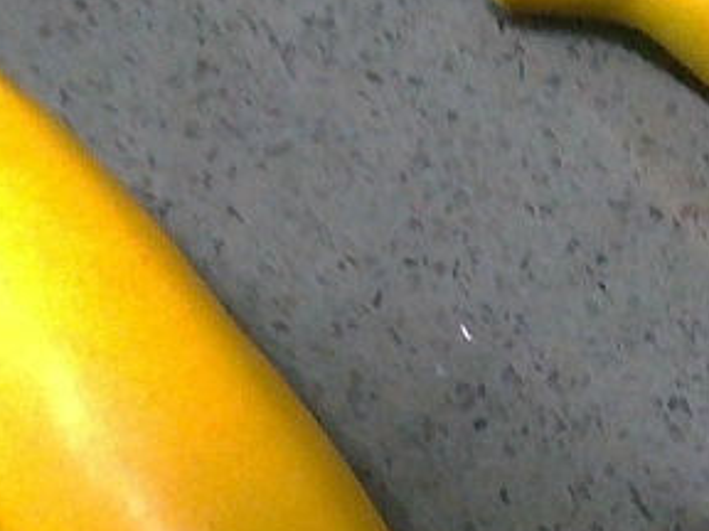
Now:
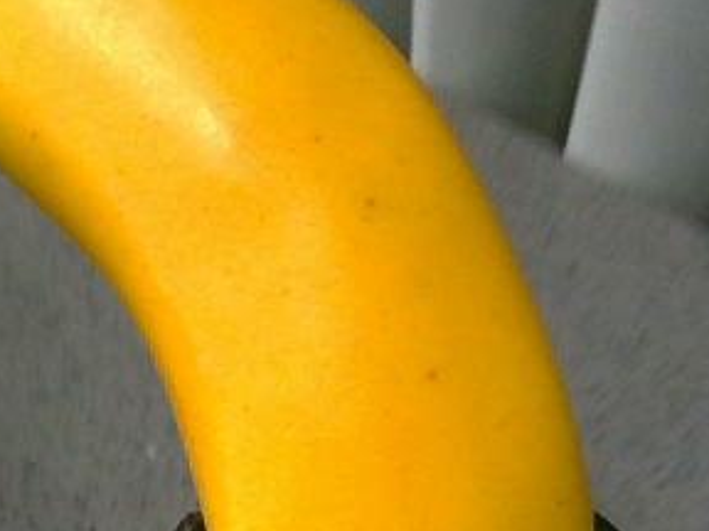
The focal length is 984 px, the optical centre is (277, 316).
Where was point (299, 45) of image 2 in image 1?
moved
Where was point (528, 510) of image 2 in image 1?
moved
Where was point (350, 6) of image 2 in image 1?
moved
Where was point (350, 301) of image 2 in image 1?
moved
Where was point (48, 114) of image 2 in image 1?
moved
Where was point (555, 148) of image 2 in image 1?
out of view
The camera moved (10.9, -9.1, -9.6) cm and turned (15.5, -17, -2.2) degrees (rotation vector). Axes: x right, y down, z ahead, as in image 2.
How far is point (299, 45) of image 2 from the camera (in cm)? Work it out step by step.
Match in image 1: it moved, so can't triangulate
Depth ≈ 8.5 cm
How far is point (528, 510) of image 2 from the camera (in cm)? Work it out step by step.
Match in image 1: it moved, so can't triangulate
Depth ≈ 7.6 cm
